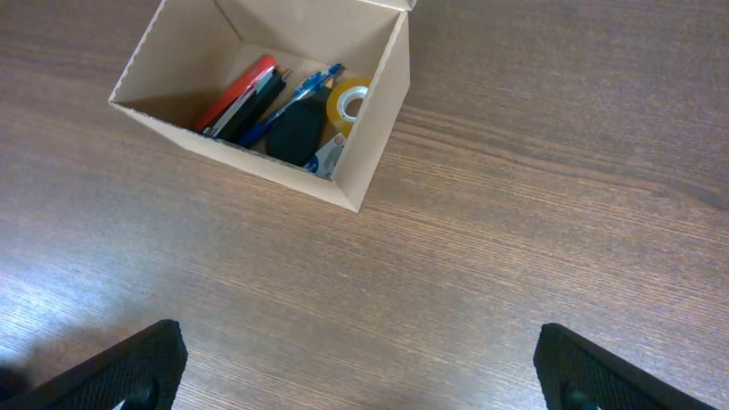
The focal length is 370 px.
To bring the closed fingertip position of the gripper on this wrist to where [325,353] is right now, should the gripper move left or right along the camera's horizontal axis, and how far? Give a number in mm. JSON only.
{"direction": "left", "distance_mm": 30}

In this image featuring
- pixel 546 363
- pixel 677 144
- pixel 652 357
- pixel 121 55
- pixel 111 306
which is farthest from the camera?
pixel 121 55

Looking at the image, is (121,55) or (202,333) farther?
(121,55)

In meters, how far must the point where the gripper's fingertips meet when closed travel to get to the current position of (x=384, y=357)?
0.232

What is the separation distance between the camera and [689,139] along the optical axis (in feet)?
1.008

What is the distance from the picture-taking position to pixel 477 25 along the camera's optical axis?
358mm

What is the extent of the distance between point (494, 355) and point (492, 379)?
18 mm

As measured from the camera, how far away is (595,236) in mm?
302

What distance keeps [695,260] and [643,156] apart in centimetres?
9.0

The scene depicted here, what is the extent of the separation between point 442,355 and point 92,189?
382 mm

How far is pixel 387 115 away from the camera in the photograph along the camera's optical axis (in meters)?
0.315

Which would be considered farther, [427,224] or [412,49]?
[412,49]

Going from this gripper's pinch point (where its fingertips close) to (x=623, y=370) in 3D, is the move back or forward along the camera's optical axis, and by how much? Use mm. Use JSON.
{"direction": "back", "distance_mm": 28}

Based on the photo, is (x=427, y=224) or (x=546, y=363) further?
(x=427, y=224)

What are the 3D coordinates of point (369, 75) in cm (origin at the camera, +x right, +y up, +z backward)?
(0.8, 12.6, -36.4)

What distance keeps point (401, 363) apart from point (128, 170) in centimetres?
33.1

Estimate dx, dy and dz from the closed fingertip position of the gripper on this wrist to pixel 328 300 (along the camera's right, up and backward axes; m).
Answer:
(-0.028, -0.049, -0.228)

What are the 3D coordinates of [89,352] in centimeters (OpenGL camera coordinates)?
(-25.7, -14.1, -34.6)

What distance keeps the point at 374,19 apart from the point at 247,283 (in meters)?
0.247

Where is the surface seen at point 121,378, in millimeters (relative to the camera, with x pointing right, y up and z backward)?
(-46, -34, -71)

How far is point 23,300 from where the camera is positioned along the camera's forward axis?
36.7 centimetres

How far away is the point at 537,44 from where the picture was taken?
1.131ft

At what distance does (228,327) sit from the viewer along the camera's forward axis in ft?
1.085

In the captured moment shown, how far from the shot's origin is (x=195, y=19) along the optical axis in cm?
32.0

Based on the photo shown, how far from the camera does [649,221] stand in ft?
0.979

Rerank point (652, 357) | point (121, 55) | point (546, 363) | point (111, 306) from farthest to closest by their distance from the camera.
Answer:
point (121, 55) → point (111, 306) → point (652, 357) → point (546, 363)

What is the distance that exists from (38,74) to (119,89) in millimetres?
251
